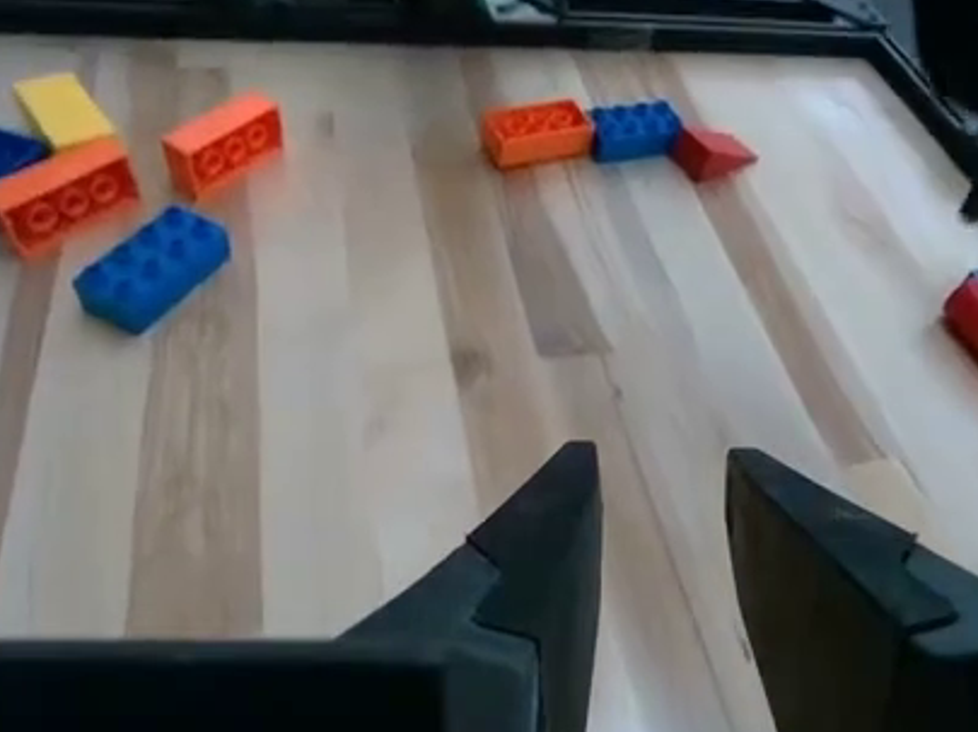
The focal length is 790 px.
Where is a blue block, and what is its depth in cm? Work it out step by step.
Pixel: (155, 266)
Edges: (92, 316), (216, 224)
Size in the image = √((216 - 92)² + (316 - 224)²) = 154 px
True size ≈ 6.9 cm
Distance from the camera = focal length × true size / size in the image = 790 × 6.9 / 154 = 35.4 cm
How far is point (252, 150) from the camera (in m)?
0.44
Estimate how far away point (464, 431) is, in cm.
36.0
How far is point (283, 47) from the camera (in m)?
0.53
